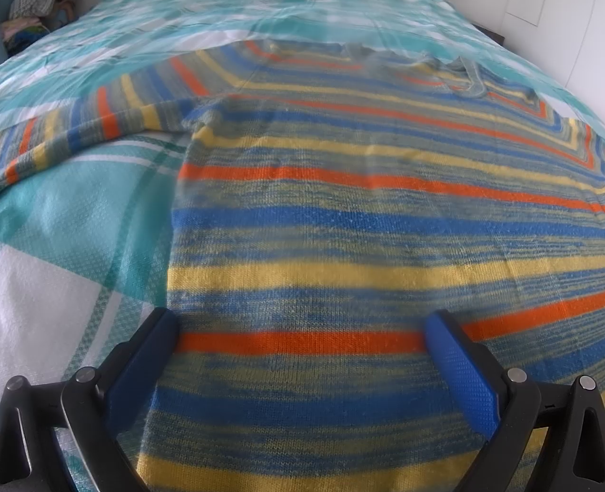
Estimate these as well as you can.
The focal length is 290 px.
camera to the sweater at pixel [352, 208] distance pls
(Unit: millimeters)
123 millimeters.

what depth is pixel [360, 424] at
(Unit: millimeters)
74 millimeters.

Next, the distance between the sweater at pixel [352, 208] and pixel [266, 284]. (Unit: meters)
0.050 meters.

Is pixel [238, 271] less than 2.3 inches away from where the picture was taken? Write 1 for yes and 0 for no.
0

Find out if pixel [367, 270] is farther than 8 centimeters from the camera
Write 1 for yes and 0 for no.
1

